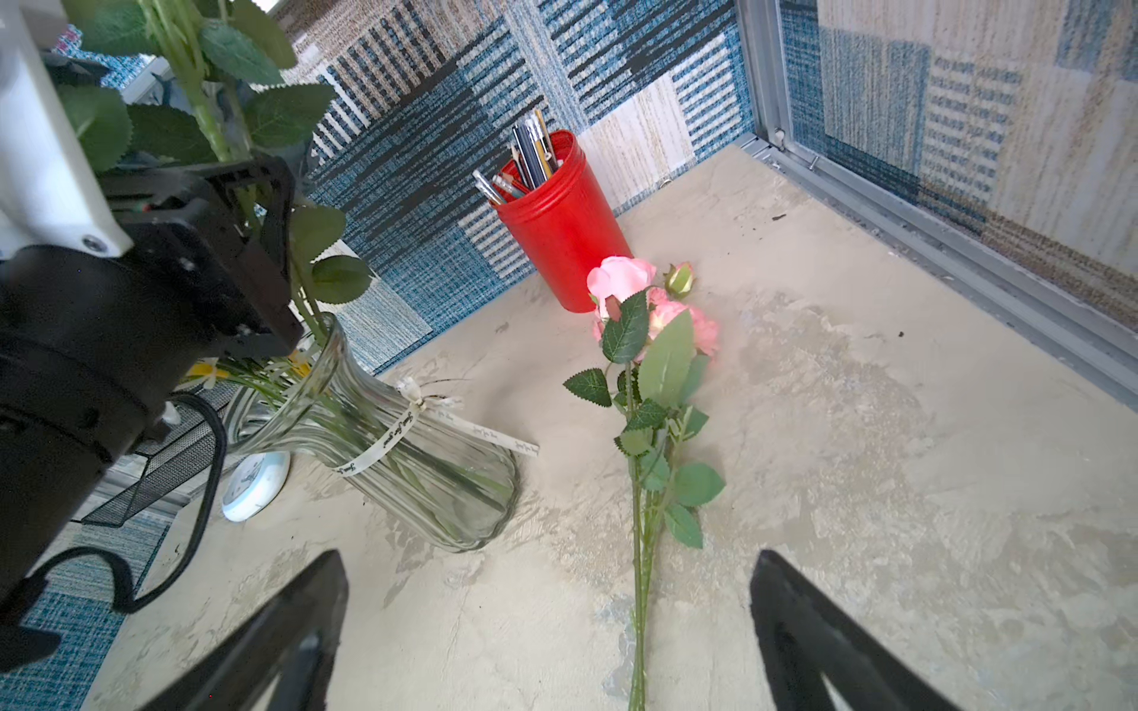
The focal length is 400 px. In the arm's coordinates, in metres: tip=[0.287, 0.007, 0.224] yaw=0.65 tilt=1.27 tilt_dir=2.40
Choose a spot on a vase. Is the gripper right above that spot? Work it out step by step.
Vase: at (444, 482)
Spot straight below the gripper: (743, 687)
Offset right in the image ≈ -0.178 m
Offset up in the image ≈ 0.120 m
Image right, in the arm's axes = (cos(yaw), sin(yaw)) = (cos(0.65), sin(0.65)) = (0.796, 0.605)
Image up, in the arm's axes = (-sin(yaw), cos(yaw)) = (-0.605, 0.796)
Move = offset right × image right + offset up × image up = -0.178 × (0.796, 0.605) + 0.120 × (-0.605, 0.796) = (-0.214, -0.012) m
Target = tip + move = (0.287, 0.007) + (-0.214, -0.012) = (0.073, -0.005) m
Length of the move = √((-0.214)² + (-0.012)²) = 0.214 m
Lined up (within 0.02 m)? 0.214 ≥ 0.02, so no
